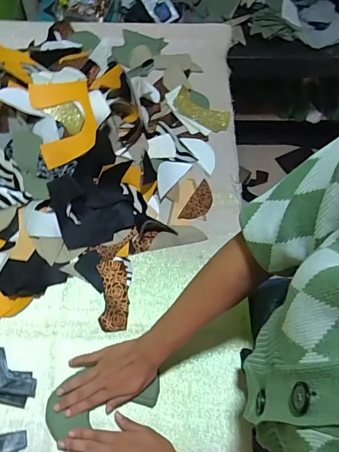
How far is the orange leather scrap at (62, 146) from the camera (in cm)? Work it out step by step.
Edge pixels: (46, 83), (63, 165)
Actual size ~ 15.8 cm
Apparent size = sqrt((63 - 46)**2 + (165 - 83)**2) = 84 px
Focal length ~ 380 px
Distance = focal length * actual size / apparent size = 380 * 15.8 / 84 = 71.5 cm
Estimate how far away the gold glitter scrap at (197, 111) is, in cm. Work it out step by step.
Edge pixels: (168, 93), (227, 127)
Actual size ~ 15.2 cm
Apparent size = sqrt((227 - 168)**2 + (127 - 93)**2) = 68 px
Distance = focal length * actual size / apparent size = 380 * 15.2 / 68 = 84.9 cm
